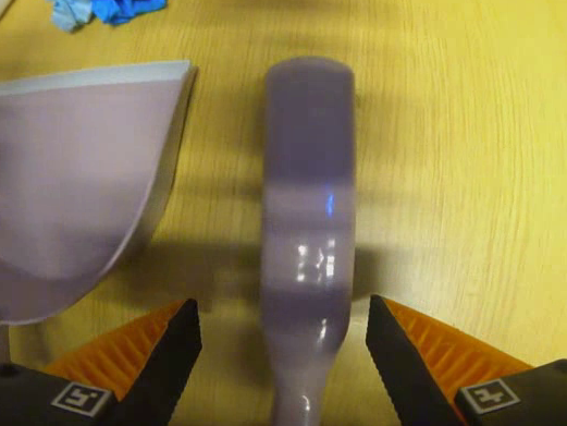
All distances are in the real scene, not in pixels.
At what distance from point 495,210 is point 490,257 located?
30mm

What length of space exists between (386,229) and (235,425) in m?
0.170

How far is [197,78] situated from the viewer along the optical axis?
7.30 inches

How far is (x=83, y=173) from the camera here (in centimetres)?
18.7

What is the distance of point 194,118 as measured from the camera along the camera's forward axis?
0.186 m

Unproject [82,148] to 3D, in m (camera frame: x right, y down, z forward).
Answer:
(-0.125, -0.042, 0.187)

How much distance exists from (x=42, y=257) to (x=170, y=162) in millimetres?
116

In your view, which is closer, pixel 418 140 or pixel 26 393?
pixel 26 393

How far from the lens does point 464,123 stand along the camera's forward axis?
17.2cm

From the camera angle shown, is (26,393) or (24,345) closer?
(26,393)

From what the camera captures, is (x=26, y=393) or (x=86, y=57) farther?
(x=86, y=57)

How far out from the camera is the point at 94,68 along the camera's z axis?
0.189 meters

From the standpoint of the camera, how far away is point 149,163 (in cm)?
18.4

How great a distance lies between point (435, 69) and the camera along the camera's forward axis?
0.566 ft

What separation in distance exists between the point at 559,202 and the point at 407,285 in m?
0.116

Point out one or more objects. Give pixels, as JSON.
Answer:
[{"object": "broom", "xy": [304, 213]}]

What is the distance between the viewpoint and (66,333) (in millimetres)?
194

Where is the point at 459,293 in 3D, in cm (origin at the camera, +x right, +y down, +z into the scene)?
(9.9, 5.4, 17.5)
